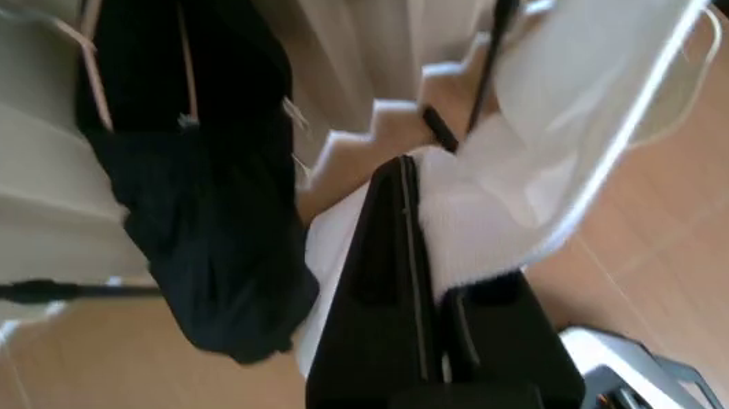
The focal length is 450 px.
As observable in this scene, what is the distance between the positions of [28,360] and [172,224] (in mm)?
1491

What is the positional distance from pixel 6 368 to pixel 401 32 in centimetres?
158.4

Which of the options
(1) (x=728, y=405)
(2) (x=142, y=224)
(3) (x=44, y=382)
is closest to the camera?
(2) (x=142, y=224)

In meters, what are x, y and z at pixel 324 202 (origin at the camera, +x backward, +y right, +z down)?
(-1.394, -0.122, -0.008)

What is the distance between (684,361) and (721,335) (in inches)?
5.00

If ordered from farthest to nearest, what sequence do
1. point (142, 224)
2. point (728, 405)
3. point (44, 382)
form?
point (44, 382)
point (728, 405)
point (142, 224)

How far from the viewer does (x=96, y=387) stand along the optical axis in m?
1.412

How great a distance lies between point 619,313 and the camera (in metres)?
1.232

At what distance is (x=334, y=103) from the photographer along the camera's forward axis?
3.875 ft

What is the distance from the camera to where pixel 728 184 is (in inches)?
50.01

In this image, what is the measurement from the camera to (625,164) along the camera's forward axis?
1.317 meters

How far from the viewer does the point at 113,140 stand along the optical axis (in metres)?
0.334

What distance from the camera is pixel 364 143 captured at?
1.434m

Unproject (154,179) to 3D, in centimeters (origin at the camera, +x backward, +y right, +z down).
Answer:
(-35.9, -16.5, -2.0)

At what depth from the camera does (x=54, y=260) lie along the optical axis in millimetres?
1117

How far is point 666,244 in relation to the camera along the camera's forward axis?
1256 mm

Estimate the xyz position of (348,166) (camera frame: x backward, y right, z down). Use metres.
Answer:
(-1.423, -0.052, -0.121)

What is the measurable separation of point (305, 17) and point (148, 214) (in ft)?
1.787

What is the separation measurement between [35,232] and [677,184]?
1.665 m

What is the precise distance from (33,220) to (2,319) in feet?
2.139

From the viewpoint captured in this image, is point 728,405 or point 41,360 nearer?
point 728,405

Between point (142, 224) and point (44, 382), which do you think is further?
point (44, 382)

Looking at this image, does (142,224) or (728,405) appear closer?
(142,224)
